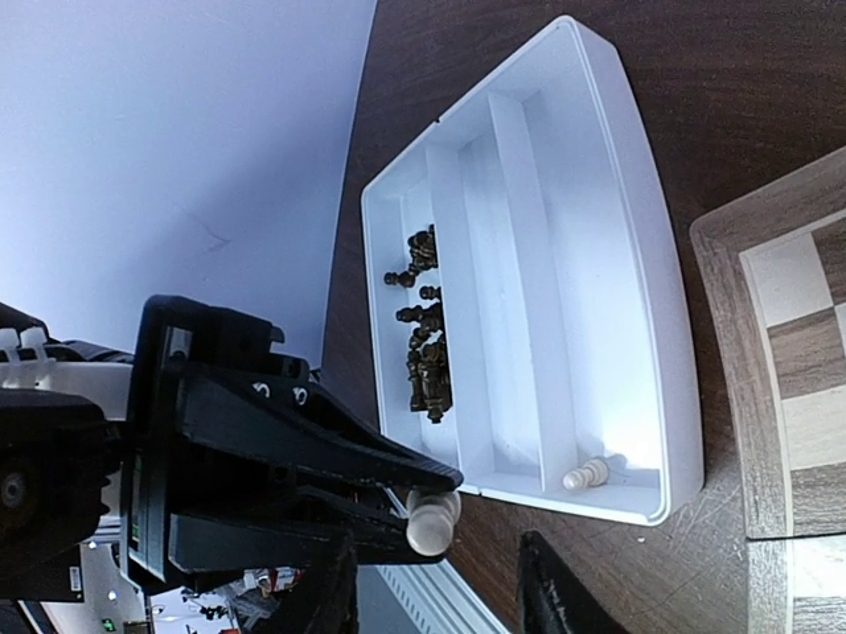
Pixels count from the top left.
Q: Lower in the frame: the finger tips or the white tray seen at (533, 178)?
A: In the frame, the finger tips appear lower than the white tray seen at (533, 178).
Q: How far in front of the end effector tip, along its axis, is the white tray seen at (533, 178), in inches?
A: Looks like 9.0 in.
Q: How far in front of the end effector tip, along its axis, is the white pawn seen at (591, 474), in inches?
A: Looks like 4.4 in.
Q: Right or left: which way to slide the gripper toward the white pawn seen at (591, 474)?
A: From what I can see, right.
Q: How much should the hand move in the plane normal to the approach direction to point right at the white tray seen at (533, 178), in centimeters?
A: Move 6.5 cm right and 5.5 cm up.
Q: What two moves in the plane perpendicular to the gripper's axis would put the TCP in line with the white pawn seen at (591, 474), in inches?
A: Move 3.5 in right and 3.4 in down.
